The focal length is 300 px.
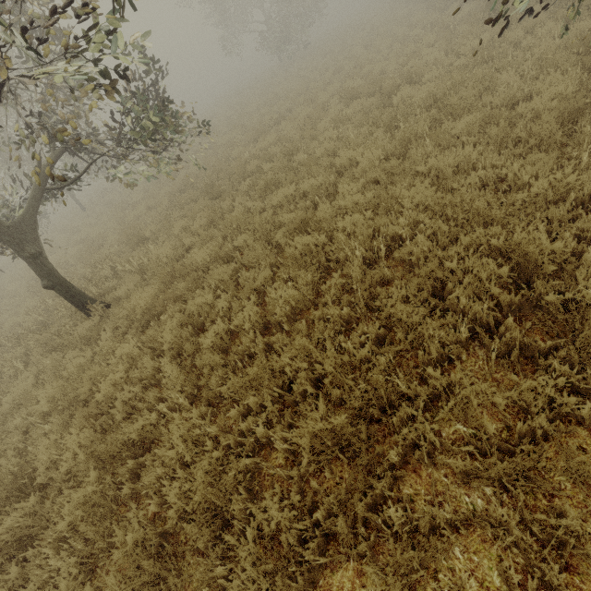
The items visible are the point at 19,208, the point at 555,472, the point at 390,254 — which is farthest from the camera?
the point at 19,208

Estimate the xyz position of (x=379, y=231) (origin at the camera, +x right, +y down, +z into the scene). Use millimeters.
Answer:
(1380, -1060, 4879)

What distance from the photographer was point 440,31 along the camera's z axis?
10852 mm

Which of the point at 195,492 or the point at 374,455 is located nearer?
the point at 374,455

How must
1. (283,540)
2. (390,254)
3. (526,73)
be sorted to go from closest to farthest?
(283,540) < (390,254) < (526,73)

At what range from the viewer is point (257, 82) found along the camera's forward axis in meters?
28.4

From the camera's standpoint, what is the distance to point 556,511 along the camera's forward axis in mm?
2037

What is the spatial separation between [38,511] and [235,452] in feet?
9.68

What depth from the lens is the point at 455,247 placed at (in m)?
3.66

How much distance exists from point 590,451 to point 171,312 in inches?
239

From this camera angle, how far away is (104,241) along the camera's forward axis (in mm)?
12805

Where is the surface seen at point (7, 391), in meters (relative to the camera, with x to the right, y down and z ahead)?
(-6.35, 2.13, 6.52)

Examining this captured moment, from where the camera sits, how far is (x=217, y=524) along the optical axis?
9.62 feet

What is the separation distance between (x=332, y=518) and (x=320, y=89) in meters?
15.8

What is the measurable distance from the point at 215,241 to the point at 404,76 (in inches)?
306

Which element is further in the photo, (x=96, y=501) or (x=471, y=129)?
(x=471, y=129)

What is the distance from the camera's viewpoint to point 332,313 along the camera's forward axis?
156 inches

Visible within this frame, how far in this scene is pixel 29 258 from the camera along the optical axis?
6453 mm

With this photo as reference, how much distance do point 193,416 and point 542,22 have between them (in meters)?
11.2

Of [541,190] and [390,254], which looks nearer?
[541,190]

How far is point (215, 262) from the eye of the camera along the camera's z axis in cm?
668

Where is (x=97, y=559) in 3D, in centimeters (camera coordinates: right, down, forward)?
(-224, 298, 334)

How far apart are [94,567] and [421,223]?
6148 millimetres
